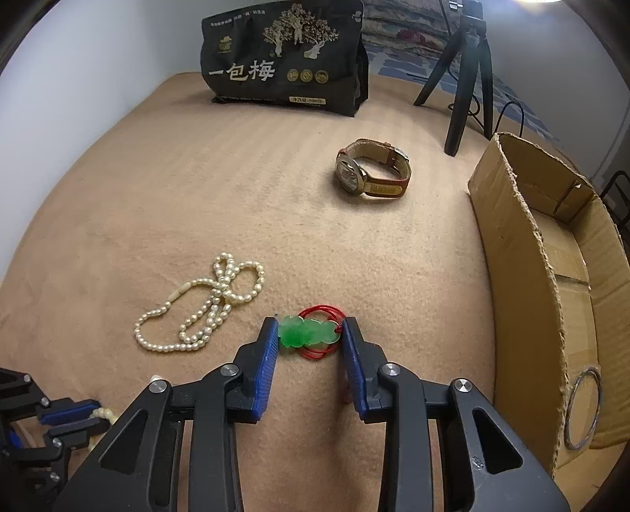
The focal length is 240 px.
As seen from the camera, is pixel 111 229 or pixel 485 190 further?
pixel 111 229

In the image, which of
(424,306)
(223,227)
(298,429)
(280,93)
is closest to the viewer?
(298,429)

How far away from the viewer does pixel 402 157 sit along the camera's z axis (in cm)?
17.2

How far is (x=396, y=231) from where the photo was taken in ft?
0.50

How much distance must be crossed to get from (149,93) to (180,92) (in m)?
0.13

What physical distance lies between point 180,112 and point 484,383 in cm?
46.3

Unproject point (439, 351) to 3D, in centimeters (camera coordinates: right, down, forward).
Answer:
(7.0, 4.9, 11.2)

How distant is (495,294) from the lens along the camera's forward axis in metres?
0.12

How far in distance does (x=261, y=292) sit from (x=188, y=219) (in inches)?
3.45

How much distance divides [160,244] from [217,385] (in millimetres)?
131

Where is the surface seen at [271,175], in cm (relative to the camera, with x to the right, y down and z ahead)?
(-3.1, -6.9, 18.5)

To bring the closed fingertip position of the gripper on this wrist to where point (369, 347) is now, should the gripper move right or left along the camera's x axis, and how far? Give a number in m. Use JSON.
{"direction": "right", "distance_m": 0.023}

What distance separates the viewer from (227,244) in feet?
0.50

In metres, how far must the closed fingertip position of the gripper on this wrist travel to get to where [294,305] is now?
0.02

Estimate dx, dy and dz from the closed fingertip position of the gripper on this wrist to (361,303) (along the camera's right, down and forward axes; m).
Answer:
(0.027, -0.014, 0.000)

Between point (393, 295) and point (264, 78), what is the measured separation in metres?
0.29

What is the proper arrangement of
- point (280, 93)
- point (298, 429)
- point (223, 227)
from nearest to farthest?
point (298, 429) < point (223, 227) < point (280, 93)

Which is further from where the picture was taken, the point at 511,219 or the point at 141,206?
the point at 141,206

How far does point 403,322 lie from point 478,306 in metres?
0.05

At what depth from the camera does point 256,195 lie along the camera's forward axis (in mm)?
175

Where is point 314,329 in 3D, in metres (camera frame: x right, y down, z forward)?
(0.002, 0.033, 0.117)

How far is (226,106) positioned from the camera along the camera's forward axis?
273 millimetres

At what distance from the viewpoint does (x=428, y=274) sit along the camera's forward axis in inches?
5.36

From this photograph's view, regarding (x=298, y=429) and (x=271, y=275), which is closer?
(x=298, y=429)

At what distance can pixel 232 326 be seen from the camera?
12.5cm

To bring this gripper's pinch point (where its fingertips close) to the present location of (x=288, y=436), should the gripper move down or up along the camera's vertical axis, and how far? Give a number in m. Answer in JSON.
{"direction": "down", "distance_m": 0.048}

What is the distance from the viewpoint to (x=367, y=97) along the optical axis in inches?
10.47
